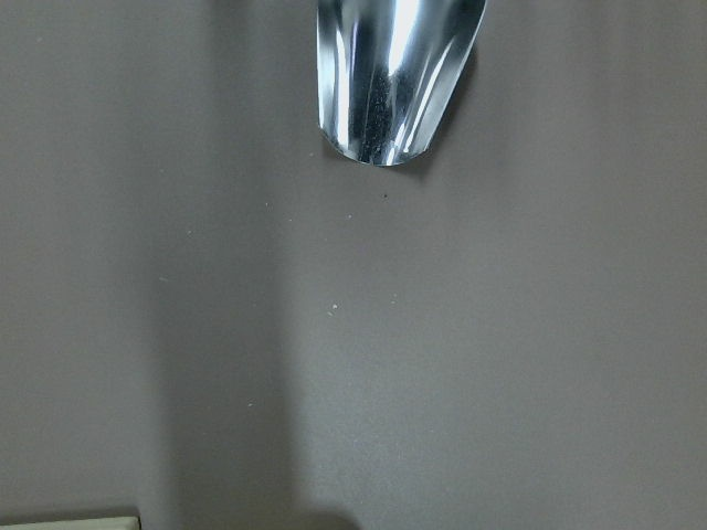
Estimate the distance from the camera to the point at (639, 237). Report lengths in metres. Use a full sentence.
In camera coordinates, the point at (639, 237) has a depth of 0.335 m.

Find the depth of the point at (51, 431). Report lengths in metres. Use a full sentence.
The distance between the camera and the point at (51, 431) comes out to 0.347 m.

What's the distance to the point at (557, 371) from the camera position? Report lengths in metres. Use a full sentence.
The scene depth at the point at (557, 371) is 0.341 m.

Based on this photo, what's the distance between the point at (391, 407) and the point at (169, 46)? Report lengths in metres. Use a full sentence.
The segment joining the point at (391, 407) and the point at (169, 46) has a length of 0.279 m.

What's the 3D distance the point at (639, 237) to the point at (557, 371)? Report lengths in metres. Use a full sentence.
A straight line from the point at (639, 237) to the point at (557, 371) would be 0.103 m long.

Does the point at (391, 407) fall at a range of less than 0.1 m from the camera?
No.

